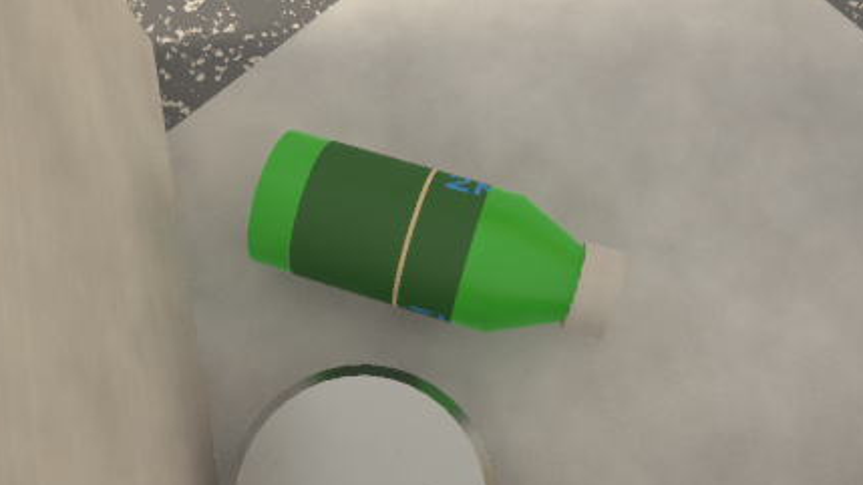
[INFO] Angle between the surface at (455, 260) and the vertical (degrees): 67
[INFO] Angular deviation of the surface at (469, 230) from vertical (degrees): 88
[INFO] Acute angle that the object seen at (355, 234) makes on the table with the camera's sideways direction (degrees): 17
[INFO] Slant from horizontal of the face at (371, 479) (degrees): 0
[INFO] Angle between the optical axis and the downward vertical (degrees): 16
